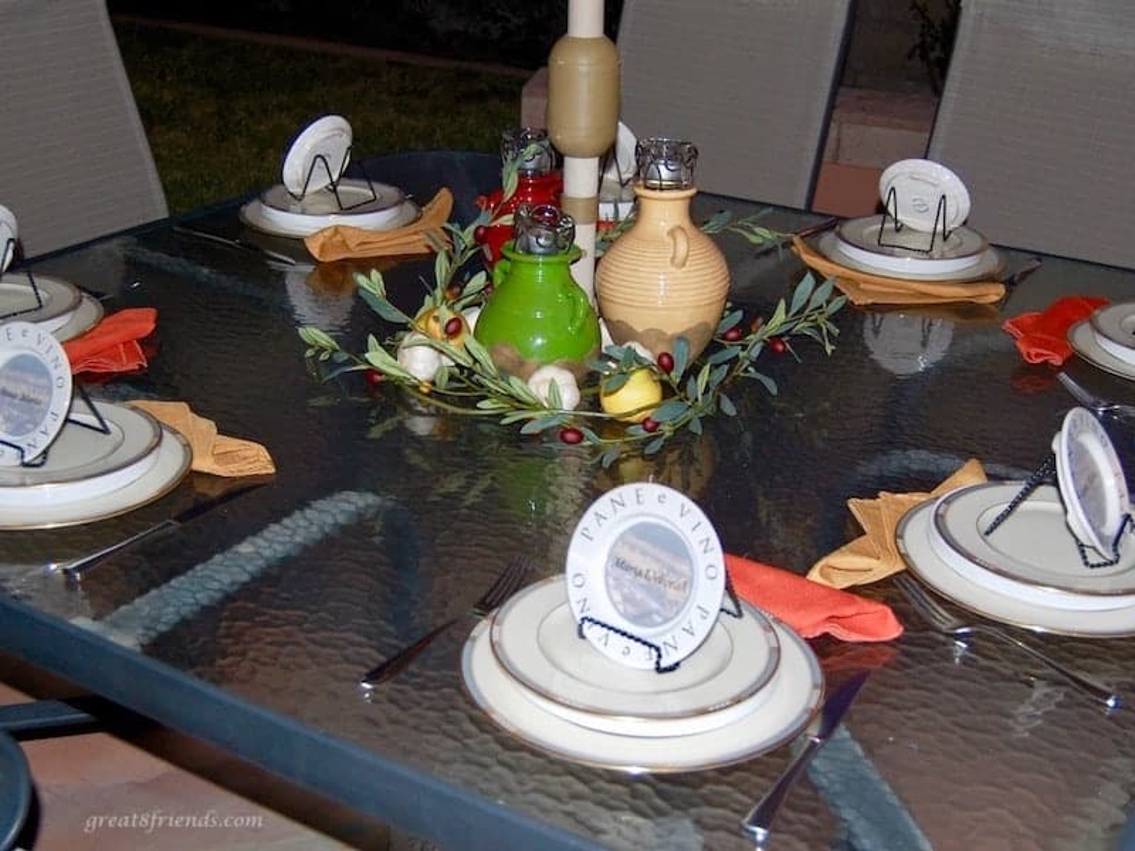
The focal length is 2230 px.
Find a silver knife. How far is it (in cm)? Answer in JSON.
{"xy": [148, 532], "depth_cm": 192.2}
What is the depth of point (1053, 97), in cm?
317.2
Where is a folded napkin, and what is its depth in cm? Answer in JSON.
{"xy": [894, 285], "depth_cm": 261.0}
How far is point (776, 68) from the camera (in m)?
3.395
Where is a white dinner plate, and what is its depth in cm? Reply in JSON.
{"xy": [640, 749], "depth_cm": 164.4}
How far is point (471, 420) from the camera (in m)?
2.182
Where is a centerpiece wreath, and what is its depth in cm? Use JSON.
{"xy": [551, 389], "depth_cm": 210.9}
